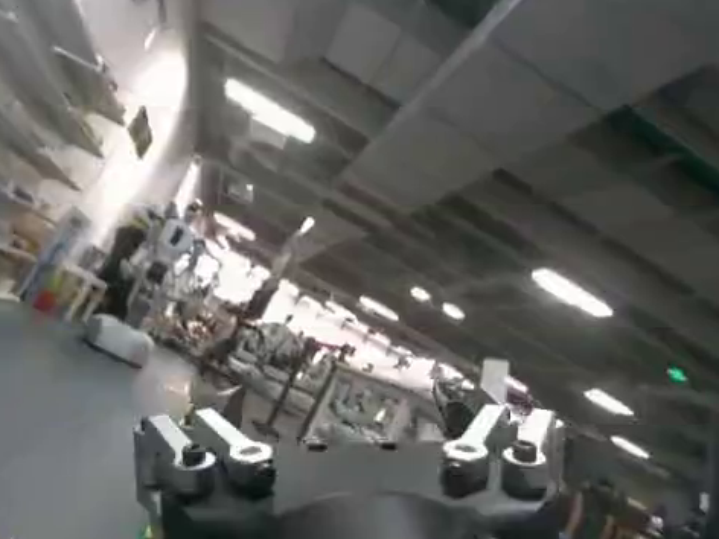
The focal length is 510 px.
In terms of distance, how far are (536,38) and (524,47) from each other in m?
0.11

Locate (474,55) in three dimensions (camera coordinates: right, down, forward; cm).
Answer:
(79.1, -148.3, 359.0)

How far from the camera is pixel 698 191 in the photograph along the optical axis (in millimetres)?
4599

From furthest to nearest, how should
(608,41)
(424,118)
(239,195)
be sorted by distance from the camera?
(239,195) > (424,118) > (608,41)

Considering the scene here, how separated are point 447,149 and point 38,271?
12.691 feet

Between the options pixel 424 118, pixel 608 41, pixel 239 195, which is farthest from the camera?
pixel 239 195

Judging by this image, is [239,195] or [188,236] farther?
[239,195]

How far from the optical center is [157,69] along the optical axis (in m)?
4.95

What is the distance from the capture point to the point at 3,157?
3054 mm

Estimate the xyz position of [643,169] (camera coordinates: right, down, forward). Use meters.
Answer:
(2.457, -0.863, 4.569)

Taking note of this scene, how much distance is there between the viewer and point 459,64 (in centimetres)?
372.9

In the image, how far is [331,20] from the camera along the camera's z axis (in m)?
4.57

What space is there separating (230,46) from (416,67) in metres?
2.25

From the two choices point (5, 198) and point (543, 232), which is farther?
point (543, 232)

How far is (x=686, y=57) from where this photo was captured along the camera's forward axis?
288.1 centimetres

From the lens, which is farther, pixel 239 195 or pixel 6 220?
pixel 239 195

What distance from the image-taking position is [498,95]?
3841 mm

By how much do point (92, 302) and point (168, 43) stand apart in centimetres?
278.9

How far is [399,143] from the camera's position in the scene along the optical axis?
5163 millimetres

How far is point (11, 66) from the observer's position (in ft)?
8.53

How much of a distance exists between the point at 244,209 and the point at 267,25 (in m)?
3.36

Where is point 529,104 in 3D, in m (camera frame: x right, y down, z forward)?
(1.232, -1.204, 3.801)

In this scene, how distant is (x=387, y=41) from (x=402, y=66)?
0.29 meters
